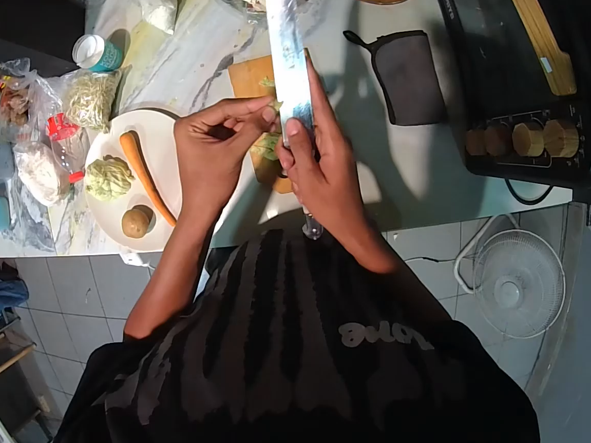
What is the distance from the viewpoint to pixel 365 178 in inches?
20.33

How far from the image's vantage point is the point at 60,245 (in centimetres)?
56.4

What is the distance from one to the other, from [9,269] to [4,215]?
1836 mm

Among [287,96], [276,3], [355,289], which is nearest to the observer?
[276,3]

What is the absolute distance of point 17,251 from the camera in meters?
0.577

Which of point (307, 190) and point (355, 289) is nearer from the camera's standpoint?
point (307, 190)

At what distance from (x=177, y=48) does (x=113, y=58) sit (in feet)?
0.403

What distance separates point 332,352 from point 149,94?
0.517 meters

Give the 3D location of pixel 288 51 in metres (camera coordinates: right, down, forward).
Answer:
(-0.003, -0.144, 0.242)

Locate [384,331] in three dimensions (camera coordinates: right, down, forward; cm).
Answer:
(7.9, 9.5, 25.5)

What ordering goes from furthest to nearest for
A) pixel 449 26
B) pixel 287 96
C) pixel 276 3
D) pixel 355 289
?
pixel 449 26 > pixel 355 289 > pixel 287 96 > pixel 276 3

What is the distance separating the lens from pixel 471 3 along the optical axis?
42.5cm

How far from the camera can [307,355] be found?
239 millimetres

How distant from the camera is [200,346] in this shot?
9.48 inches

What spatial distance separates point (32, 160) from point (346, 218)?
609 mm

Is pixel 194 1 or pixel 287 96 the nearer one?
pixel 287 96

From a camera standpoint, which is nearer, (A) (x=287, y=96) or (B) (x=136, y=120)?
(A) (x=287, y=96)

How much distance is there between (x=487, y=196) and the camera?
0.520 meters

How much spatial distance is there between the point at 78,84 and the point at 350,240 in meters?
0.535

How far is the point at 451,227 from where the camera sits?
1.466 meters

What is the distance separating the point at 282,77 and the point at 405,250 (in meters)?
1.361

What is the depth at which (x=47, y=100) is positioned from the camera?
17.61 inches

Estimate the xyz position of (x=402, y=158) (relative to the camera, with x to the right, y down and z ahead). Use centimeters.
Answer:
(18.5, -10.5, 51.1)
